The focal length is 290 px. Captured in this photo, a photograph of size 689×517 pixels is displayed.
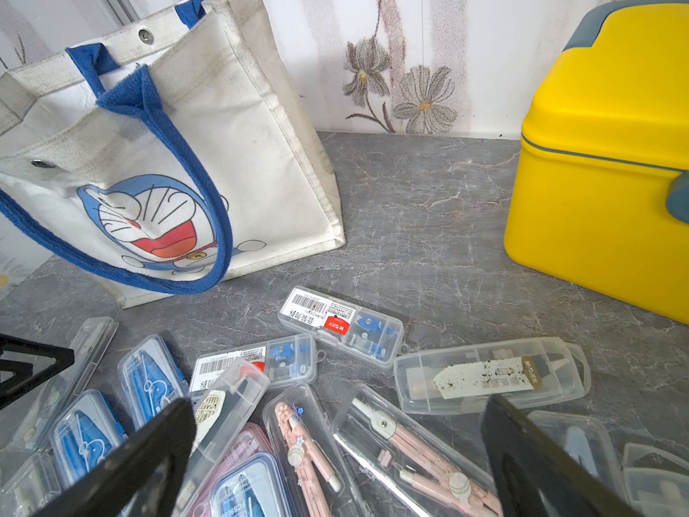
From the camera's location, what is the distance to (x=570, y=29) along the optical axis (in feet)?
1.04

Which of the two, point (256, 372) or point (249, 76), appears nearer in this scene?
point (249, 76)

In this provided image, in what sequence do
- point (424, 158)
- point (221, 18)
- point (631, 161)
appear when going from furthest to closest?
point (424, 158), point (221, 18), point (631, 161)

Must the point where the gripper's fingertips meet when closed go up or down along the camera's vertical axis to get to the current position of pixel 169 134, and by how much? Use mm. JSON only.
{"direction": "up", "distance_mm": 127}

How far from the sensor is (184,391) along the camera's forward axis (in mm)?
283

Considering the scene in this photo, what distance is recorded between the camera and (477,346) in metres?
0.24

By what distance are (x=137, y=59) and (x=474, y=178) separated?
431 millimetres

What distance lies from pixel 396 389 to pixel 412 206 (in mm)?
211

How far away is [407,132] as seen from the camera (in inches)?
19.04

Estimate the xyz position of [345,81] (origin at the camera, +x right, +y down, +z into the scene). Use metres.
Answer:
(0.001, -0.275, 0.478)

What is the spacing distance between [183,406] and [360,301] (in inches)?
8.98

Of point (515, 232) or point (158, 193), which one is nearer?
point (158, 193)

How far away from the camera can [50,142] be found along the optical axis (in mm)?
164

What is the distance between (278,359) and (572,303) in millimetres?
264

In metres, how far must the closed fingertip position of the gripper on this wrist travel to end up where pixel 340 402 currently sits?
0.17

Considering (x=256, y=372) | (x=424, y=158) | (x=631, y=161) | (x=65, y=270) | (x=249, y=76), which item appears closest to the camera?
(x=631, y=161)

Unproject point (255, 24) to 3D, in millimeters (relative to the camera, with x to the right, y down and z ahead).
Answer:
(-84, -204, 264)

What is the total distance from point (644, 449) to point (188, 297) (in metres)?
0.44

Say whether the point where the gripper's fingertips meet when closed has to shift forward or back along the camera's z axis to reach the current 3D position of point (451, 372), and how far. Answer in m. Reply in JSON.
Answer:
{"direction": "forward", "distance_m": 0.138}

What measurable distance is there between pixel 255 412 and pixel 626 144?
0.32 meters

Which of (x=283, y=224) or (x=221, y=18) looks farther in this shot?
(x=283, y=224)

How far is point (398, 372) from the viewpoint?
24.7 centimetres

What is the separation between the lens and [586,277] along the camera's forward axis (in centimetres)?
24.7

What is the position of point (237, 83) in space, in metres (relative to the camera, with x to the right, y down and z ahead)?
(-0.082, -0.124, 0.215)

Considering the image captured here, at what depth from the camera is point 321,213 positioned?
32.3 centimetres

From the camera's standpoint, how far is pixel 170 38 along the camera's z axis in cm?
32.7

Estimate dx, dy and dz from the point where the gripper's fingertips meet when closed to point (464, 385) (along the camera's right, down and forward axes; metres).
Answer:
(0.094, 0.041, 0.131)
